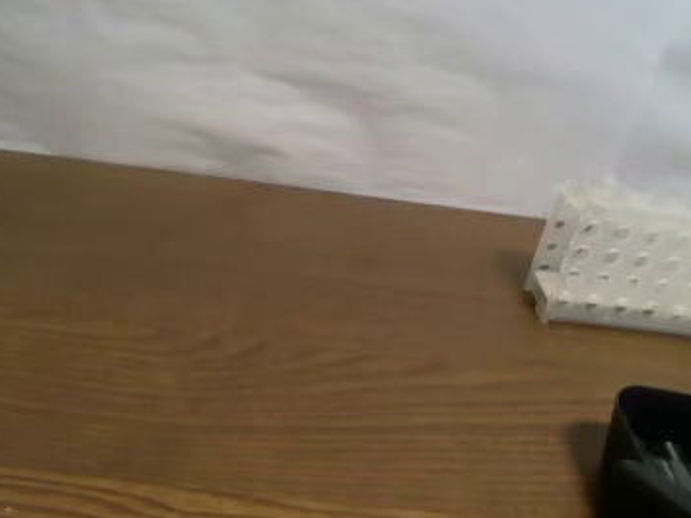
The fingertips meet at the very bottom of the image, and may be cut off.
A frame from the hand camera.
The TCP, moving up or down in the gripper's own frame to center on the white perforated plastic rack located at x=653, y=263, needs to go 12.6 cm down.
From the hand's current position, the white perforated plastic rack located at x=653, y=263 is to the right.
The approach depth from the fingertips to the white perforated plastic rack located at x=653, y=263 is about 35.0 cm.
